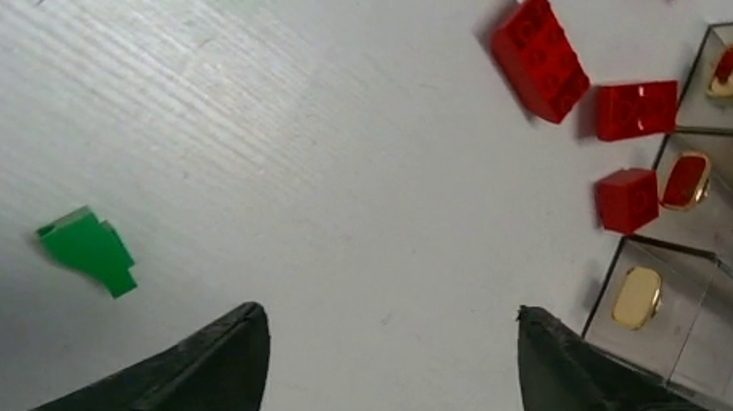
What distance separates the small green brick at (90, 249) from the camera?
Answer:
The range from the camera to the small green brick at (90, 249) is 22.0 cm.
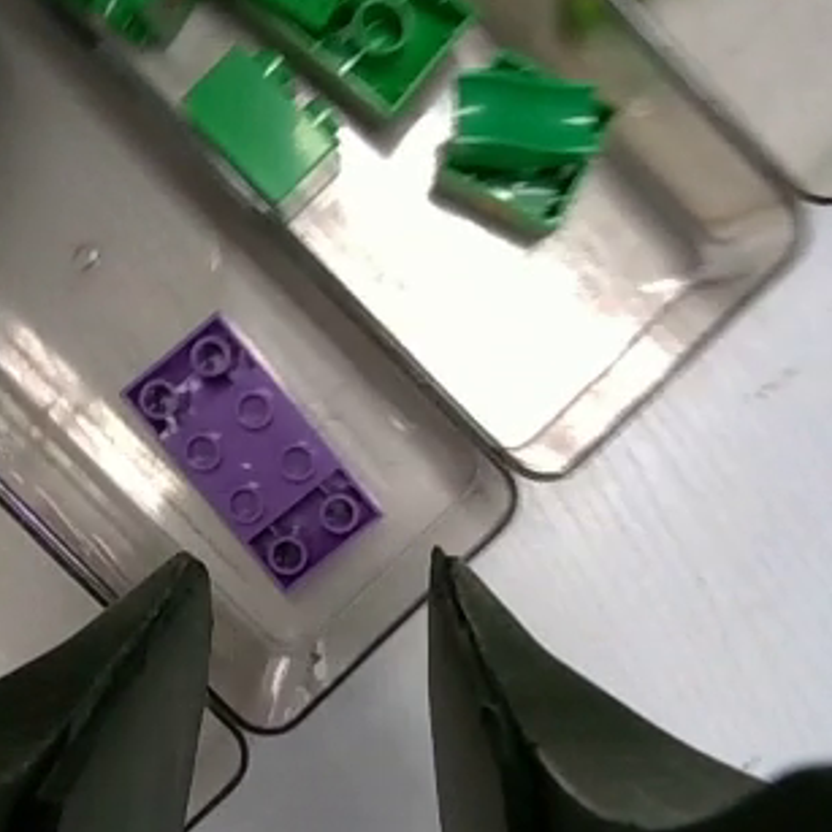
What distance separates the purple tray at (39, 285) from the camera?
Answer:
The range from the camera to the purple tray at (39, 285) is 27.3 cm.
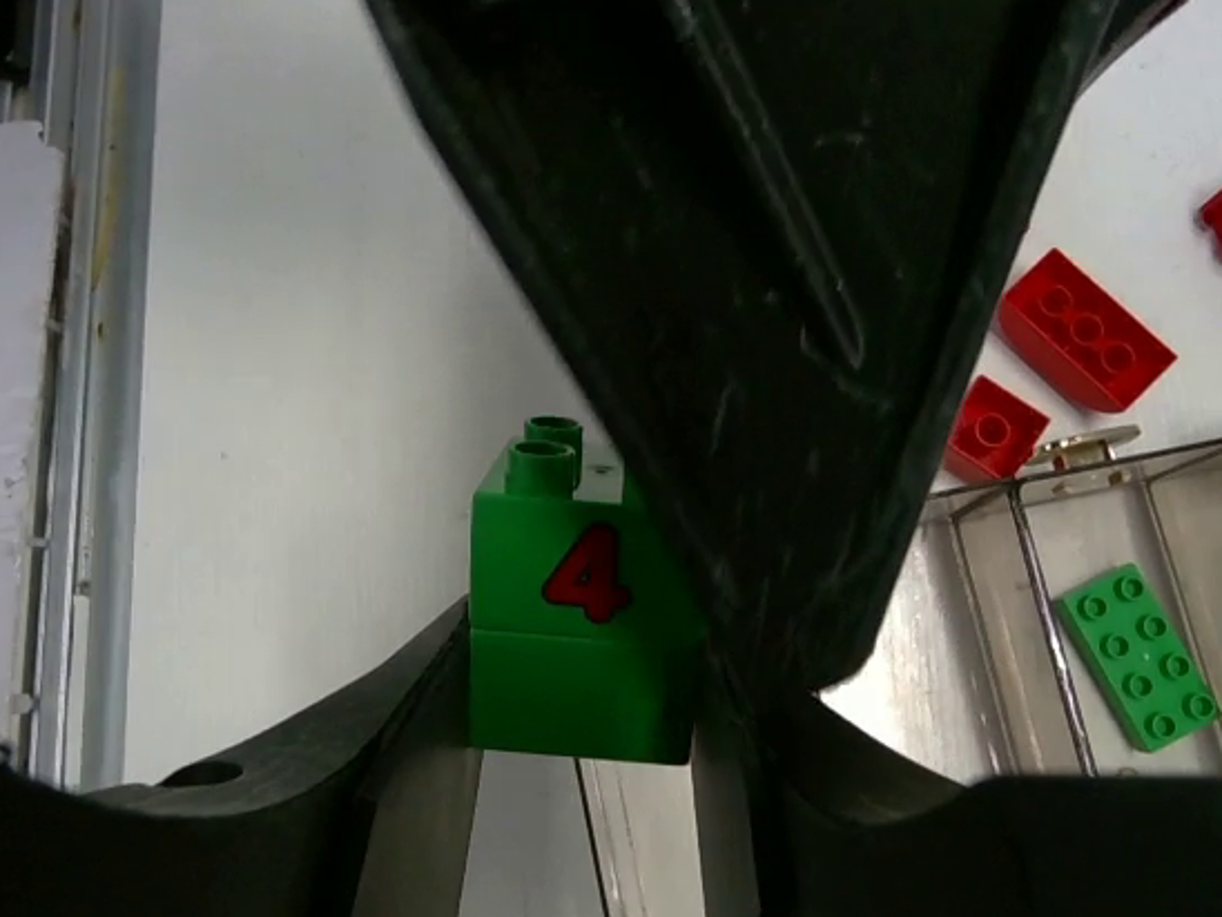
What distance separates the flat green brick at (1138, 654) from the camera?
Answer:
The range from the camera to the flat green brick at (1138, 654) is 32.1 cm.
